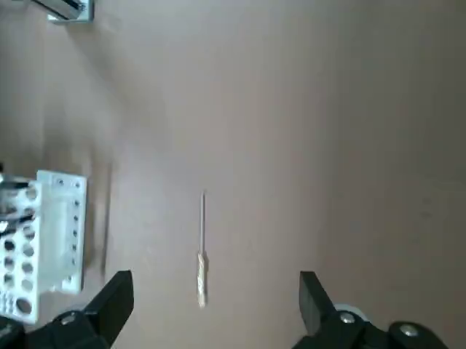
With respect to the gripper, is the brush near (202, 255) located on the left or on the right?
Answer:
Left.
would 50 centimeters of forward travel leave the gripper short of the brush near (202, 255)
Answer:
No.
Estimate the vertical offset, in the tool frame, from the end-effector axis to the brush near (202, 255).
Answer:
11.4 centimeters down.
